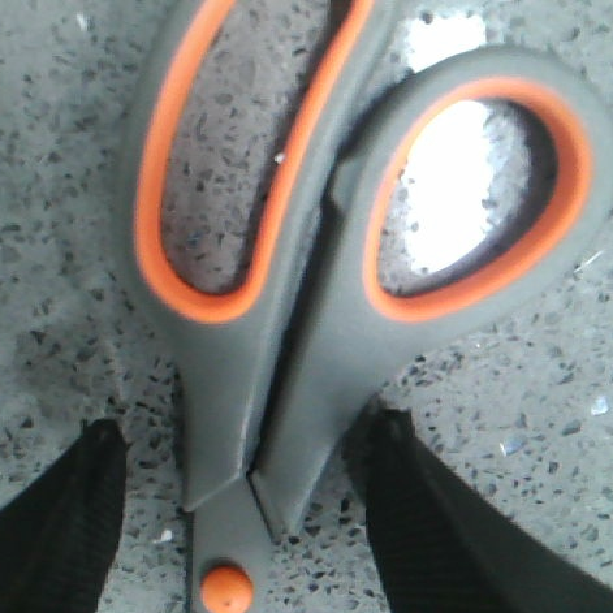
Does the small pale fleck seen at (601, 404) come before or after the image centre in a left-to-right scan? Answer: after
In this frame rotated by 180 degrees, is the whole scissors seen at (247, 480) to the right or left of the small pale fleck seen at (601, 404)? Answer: right
